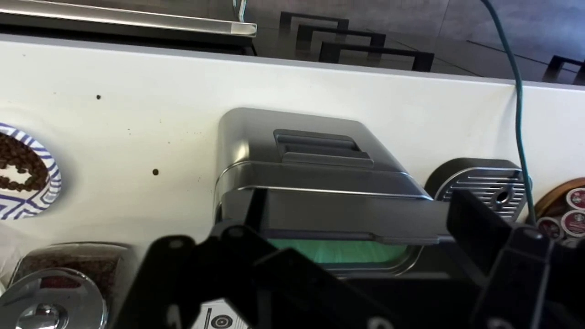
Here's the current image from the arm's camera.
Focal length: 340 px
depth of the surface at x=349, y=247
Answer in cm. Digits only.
41.4
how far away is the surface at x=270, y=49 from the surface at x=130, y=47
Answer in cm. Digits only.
25.4
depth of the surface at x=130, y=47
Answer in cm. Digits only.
43.3
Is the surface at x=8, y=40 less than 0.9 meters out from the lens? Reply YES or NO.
YES
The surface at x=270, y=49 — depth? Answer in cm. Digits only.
61.4
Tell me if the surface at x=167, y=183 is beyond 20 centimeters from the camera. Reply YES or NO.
YES
